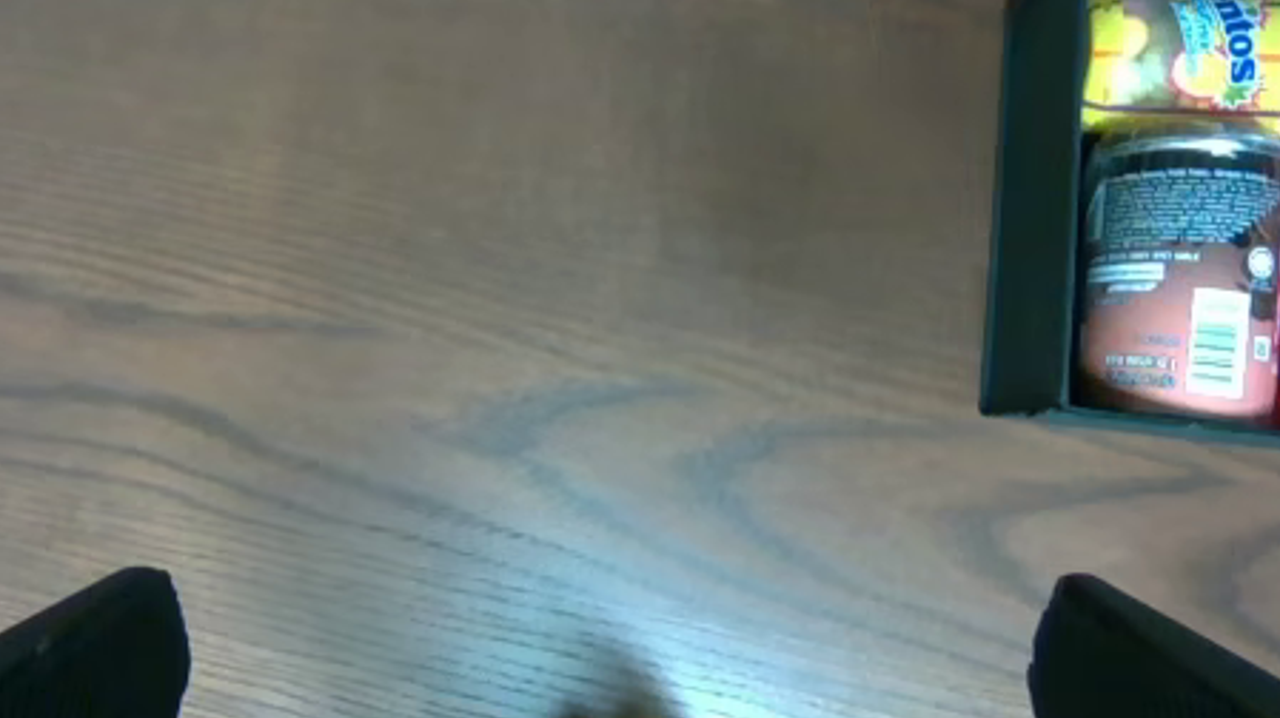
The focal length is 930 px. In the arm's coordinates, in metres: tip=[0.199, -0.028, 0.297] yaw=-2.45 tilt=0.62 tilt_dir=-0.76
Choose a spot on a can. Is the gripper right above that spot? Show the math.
Can: pixel (1184, 189)
Going straight down, the gripper lands at: (659, 487)
Offset right in the image ≈ 0.191 m
Offset up in the image ≈ 0.110 m
Image right, in the arm's axes = (cos(yaw), sin(yaw)) = (cos(-2.45), sin(-2.45)) = (-0.770, -0.638)
Image up, in the arm's axes = (-sin(yaw), cos(yaw)) = (0.638, -0.770)
Move = offset right * image right + offset up * image up = 0.191 * (-0.770, -0.638) + 0.110 * (0.638, -0.770) = (-0.077, -0.207) m
Target = tip + move = (0.199, -0.028) + (-0.077, -0.207) = (0.122, -0.235) m
Length of the move = sqrt((-0.077)^2 + (-0.207)^2) = 0.221 m
Lined up (within 0.02 m)? 0.221 >= 0.02, so no
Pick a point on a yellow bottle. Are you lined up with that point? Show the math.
Yellow bottle: pixel (1198, 52)
Going straight down, the gripper lands at: (659, 487)
Offset right in the image ≈ 0.205 m
Offset up in the image ≈ 0.165 m
Image right, in the arm's axes = (cos(yaw), sin(yaw)) = (cos(-2.45), sin(-2.45)) = (-0.770, -0.638)
Image up, in the arm's axes = (-sin(yaw), cos(yaw)) = (0.638, -0.770)
Move = offset right * image right + offset up * image up = 0.205 * (-0.770, -0.638) + 0.165 * (0.638, -0.770) = (-0.053, -0.258) m
Target = tip + move = (0.199, -0.028) + (-0.053, -0.258) = (0.146, -0.286) m
Length of the move = sqrt((-0.053)^2 + (-0.258)^2) = 0.263 m
Lined up (within 0.02 m)? 0.263 >= 0.02, so no
